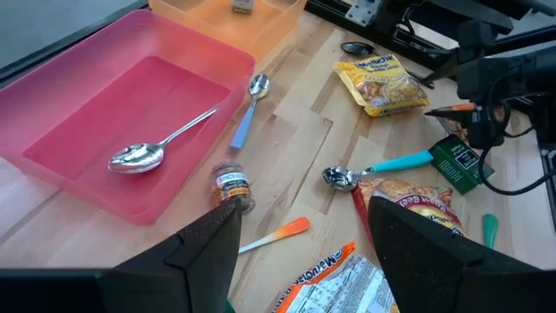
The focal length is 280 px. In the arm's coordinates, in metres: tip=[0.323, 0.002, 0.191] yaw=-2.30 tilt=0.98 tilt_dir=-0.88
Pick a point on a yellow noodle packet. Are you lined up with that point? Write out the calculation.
Yellow noodle packet: pixel (385, 90)
Spot straight below the gripper: (244, 298)
Offset right in the picture ≈ 0.202 m
Offset up in the picture ≈ 0.309 m
Picture right, in the arm's axes = (cos(yaw), sin(yaw)) = (cos(-2.30), sin(-2.30)) = (-0.666, -0.746)
Picture up, in the arm's axes = (-sin(yaw), cos(yaw)) = (0.746, -0.666)
Move = offset right × picture right + offset up × picture up = 0.202 × (-0.666, -0.746) + 0.309 × (0.746, -0.666) = (0.096, -0.356) m
Target = tip + move = (0.323, 0.002) + (0.096, -0.356) = (0.419, -0.354) m
Distance to move = √(0.096² + (-0.356)²) = 0.369 m
Lined up (within 0.02 m)? 0.369 ≥ 0.02, so no
